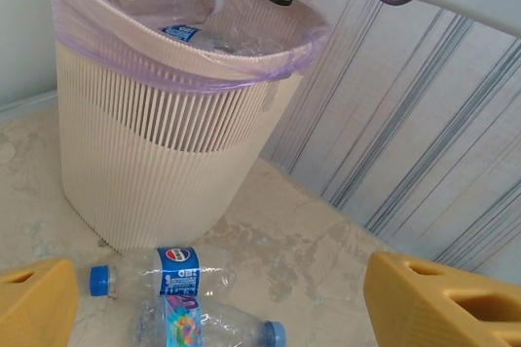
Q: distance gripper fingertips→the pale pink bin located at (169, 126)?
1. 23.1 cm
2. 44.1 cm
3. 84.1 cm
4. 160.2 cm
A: 1
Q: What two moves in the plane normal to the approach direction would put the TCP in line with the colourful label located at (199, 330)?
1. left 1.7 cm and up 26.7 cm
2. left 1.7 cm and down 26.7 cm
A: 2
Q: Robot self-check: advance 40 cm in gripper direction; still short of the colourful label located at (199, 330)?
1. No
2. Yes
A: 1
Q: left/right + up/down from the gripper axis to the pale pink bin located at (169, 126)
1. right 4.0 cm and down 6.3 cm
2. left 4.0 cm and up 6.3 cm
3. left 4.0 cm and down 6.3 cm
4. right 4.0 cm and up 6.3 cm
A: 3
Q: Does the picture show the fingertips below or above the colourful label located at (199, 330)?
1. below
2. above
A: 2
